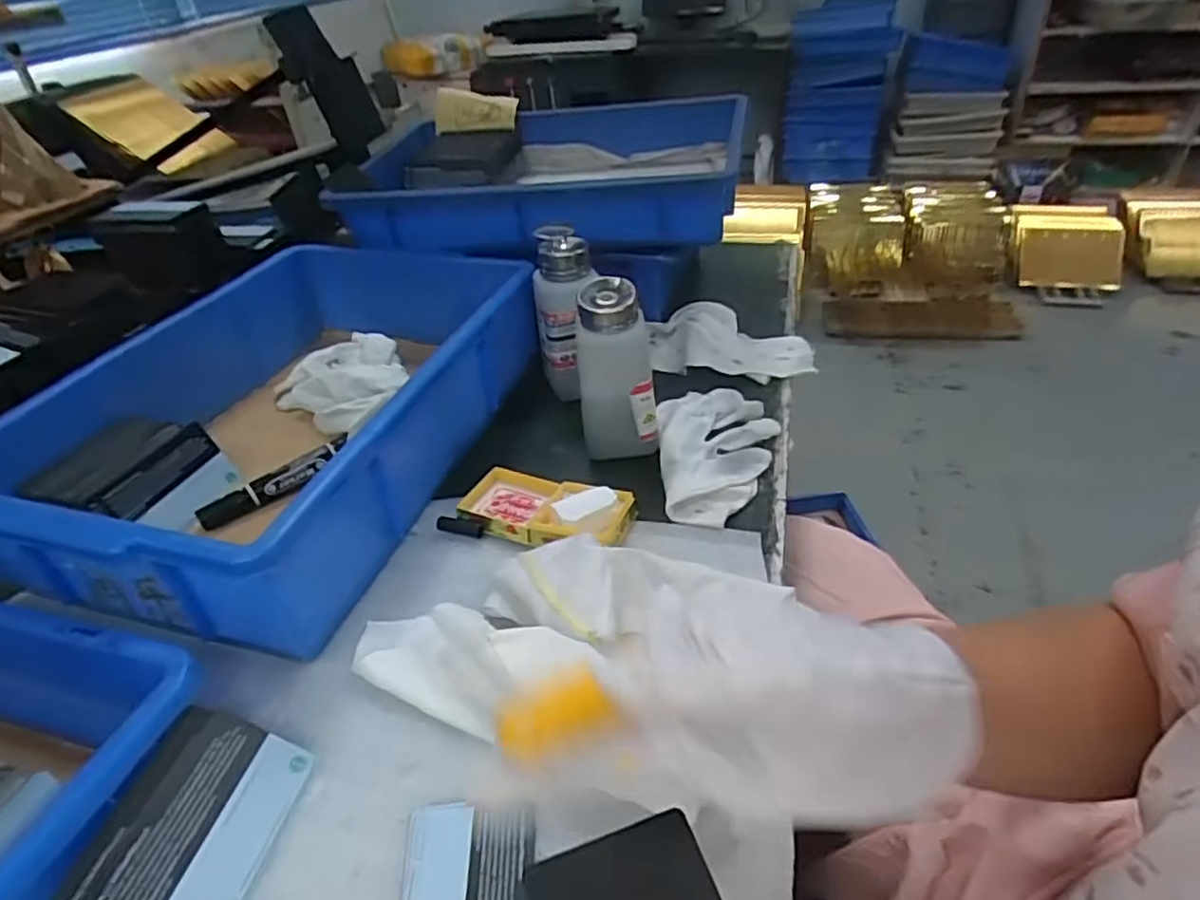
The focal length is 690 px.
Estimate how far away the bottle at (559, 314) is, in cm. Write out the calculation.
Edges: (572, 233), (559, 399)
Physical size ≈ 13.8 cm
Apparent size = √((572 - 559)² + (399 - 233)²) = 167 px
Distance = focal length · physical size / apparent size = 690 · 13.8 / 167 = 57.0 cm
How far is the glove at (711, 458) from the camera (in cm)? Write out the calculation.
Edges: (719, 388), (719, 528)
Physical size ≈ 10.2 cm
Apparent size = 528 - 388 = 140 px
Distance = focal length · physical size / apparent size = 690 · 10.2 / 140 = 50.3 cm
